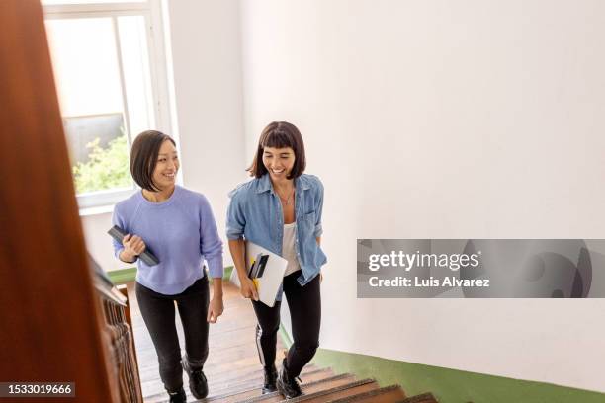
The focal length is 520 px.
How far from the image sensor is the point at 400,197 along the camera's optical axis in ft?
6.91

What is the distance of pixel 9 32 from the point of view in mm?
469

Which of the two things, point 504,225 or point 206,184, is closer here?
point 504,225

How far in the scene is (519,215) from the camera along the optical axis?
62.0 inches

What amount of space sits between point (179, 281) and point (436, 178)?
110cm

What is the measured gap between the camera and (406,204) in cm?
208

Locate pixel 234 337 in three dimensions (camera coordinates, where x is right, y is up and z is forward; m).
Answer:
(-0.48, -0.96, 3.67)

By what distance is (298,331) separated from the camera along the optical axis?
2.31 meters

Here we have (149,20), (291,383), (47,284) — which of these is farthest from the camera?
(149,20)

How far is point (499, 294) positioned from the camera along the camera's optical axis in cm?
173

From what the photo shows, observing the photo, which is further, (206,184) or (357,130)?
(206,184)

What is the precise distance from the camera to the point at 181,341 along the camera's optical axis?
3.54 meters

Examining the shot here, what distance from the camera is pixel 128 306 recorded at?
2.06m

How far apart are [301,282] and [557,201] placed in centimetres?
112

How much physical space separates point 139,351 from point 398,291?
6.69 feet

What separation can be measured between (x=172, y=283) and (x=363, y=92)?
1.14 meters

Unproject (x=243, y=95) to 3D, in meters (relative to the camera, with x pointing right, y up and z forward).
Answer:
(-0.46, 0.83, 4.05)

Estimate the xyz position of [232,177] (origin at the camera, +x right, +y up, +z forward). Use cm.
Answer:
(-57, 20, 425)

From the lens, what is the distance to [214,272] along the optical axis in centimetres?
223

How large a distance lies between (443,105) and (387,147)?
389 millimetres

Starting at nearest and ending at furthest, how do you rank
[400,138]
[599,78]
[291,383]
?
[599,78]
[400,138]
[291,383]

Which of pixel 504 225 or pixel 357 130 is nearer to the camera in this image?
pixel 504 225

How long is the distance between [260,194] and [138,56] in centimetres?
250
